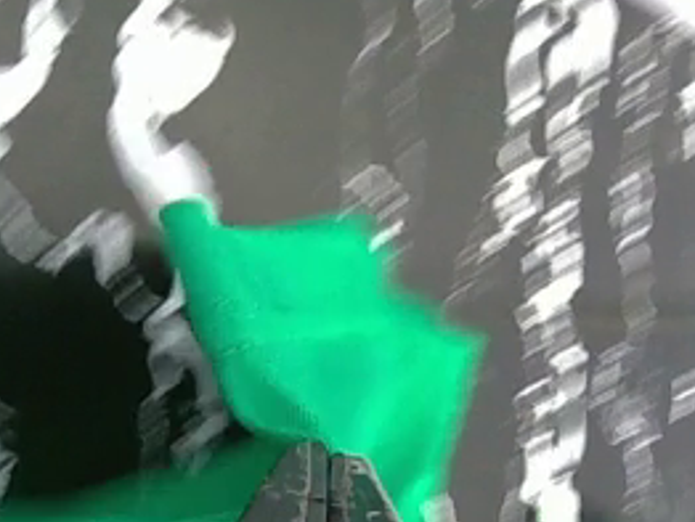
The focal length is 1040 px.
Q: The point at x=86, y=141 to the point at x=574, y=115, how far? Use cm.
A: approximately 16.8 centimeters
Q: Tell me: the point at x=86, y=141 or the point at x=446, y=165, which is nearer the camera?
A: the point at x=86, y=141
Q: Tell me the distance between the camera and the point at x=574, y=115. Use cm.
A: approximately 32.6 centimeters
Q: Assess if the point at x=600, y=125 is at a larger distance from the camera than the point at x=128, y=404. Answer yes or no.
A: yes
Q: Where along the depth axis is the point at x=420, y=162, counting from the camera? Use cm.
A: approximately 27.8 centimeters
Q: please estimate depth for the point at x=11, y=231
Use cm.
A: approximately 20.1 centimeters
